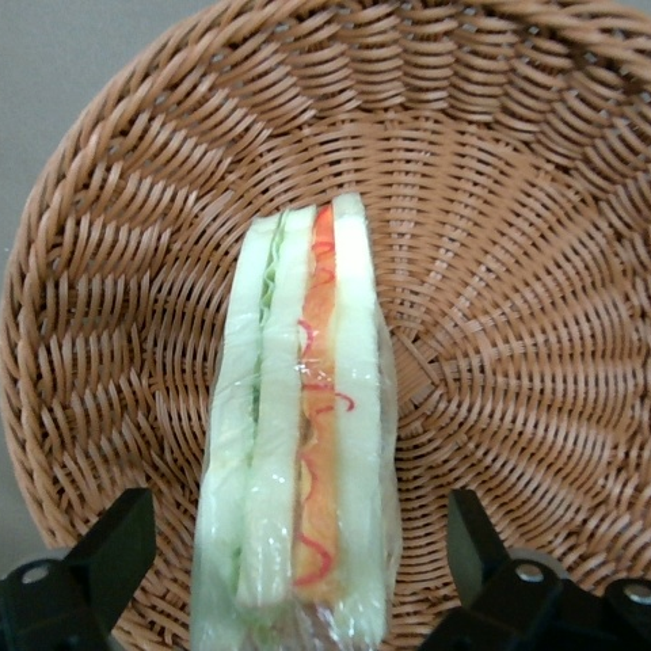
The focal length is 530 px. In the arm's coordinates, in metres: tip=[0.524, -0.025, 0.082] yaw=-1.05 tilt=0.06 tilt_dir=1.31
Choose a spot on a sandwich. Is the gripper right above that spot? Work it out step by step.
Sandwich: at (303, 434)
Spot straight below the gripper: (305, 500)
Error right in the image ≈ 0.002 m
Error up in the image ≈ 0.027 m
Image right, in the arm's axes = (cos(yaw), sin(yaw)) = (cos(-1.05), sin(-1.05)) = (0.498, -0.867)
Image up, in the arm's axes = (-sin(yaw), cos(yaw)) = (0.867, 0.498)
Move = error right * image right + error up * image up = 0.002 * (0.498, -0.867) + 0.027 * (0.867, 0.498) = (0.024, 0.012) m
Target = tip + move = (0.524, -0.025) + (0.024, 0.012) = (0.548, -0.013) m
Distance to move = sqrt(0.024^2 + 0.012^2) = 0.027 m
Lined up (within 0.02 m)? 0.027 >= 0.02, so no
